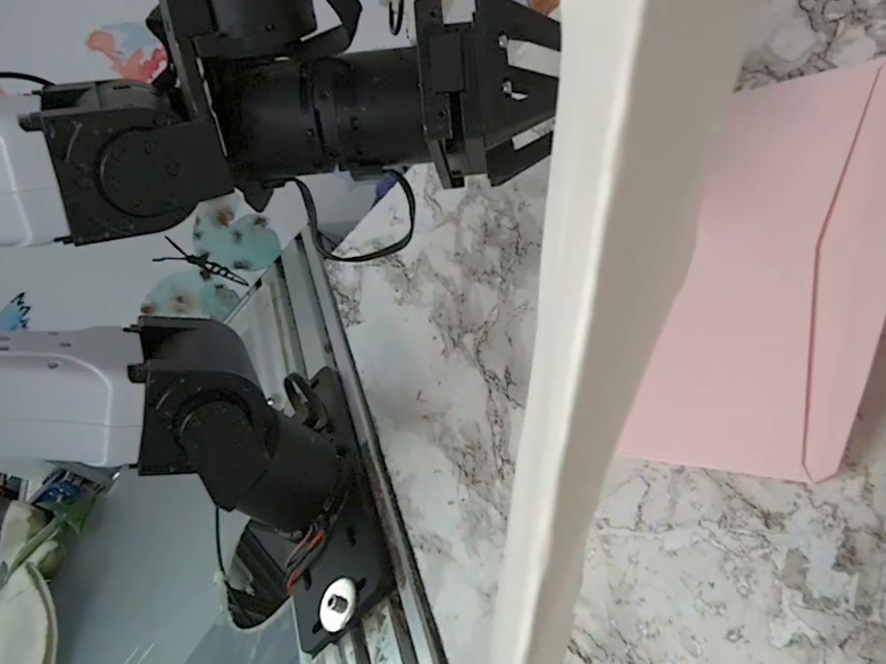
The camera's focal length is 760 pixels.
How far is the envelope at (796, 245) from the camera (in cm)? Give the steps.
Actual span ~ 20.7 cm
Endpoints: (725, 470), (853, 66)
Span in pixels = sqrt((853 - 725)**2 + (470 - 66)**2) = 424 px
Distance = focal length * actual span / span in pixels = 760 * 20.7 / 424 = 37.1 cm
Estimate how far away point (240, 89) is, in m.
0.351
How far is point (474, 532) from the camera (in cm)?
42.1
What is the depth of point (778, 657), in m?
0.294
